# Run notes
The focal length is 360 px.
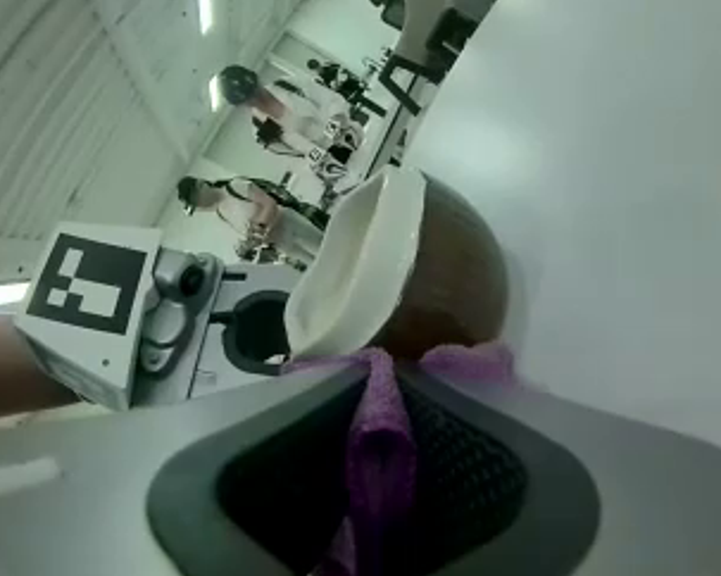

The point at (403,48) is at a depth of 1068 mm.
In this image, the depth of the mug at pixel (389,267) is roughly 122 mm.
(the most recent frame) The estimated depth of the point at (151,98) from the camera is 3495 mm.
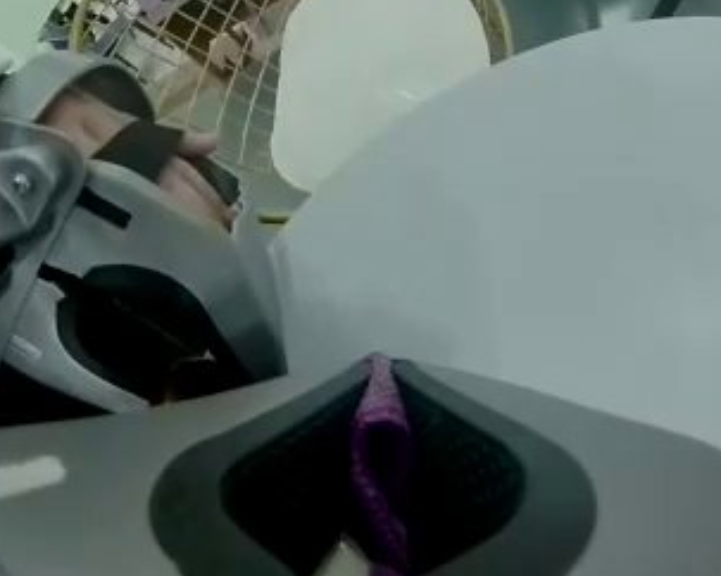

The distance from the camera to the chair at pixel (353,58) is 420 mm.
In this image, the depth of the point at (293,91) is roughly 452 mm.
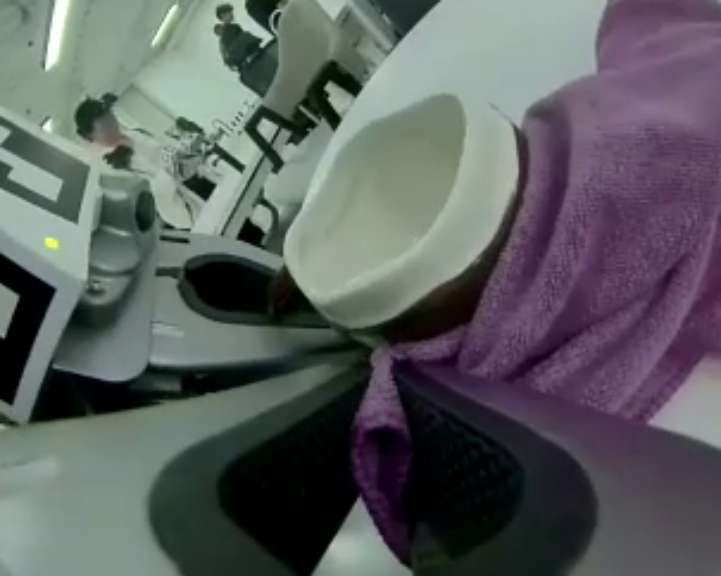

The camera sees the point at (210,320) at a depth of 148 mm.
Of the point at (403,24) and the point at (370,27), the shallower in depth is the point at (403,24).
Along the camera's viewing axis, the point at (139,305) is 138 mm out.
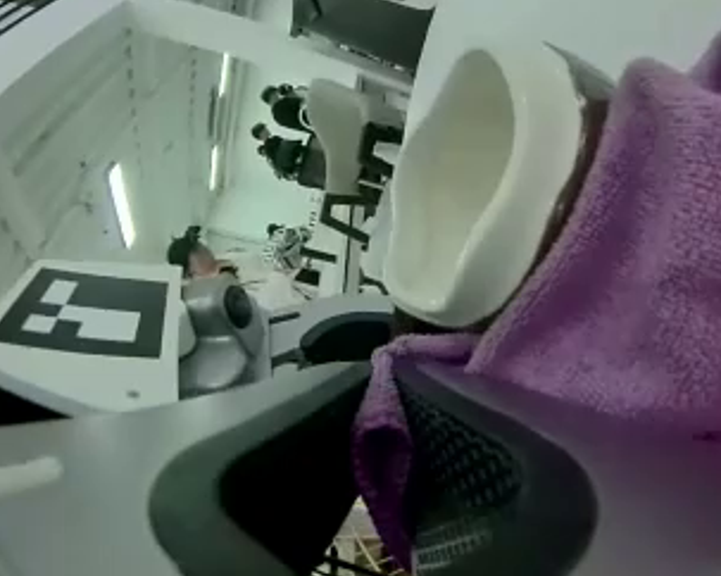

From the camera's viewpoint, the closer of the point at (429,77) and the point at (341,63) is the point at (429,77).
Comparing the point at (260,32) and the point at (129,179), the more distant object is the point at (129,179).
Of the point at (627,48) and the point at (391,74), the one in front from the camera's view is the point at (627,48).
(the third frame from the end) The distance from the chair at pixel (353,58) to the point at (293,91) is 98 mm.
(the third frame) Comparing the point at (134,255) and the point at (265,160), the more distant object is the point at (265,160).
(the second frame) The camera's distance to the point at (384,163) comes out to 163 mm.
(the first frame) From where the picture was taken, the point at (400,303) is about 129 mm away.
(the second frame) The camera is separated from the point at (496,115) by 140 mm.
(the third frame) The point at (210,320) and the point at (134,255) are 42 mm apart.
